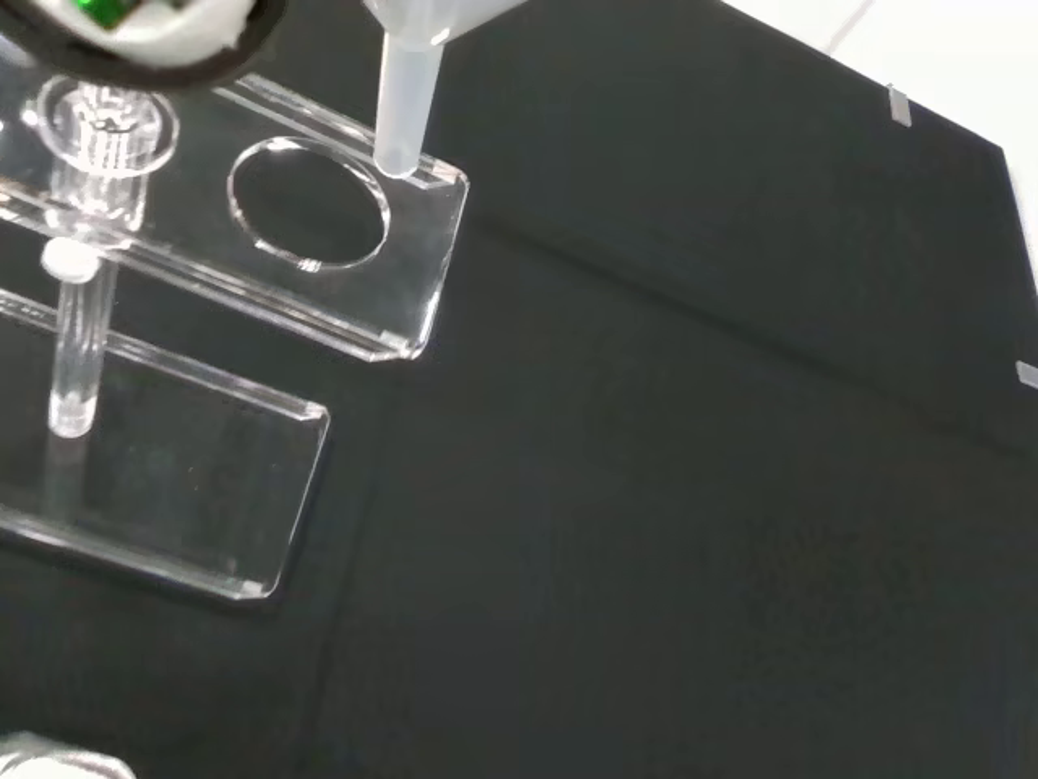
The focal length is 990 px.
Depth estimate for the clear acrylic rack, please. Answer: 51.0 centimetres.
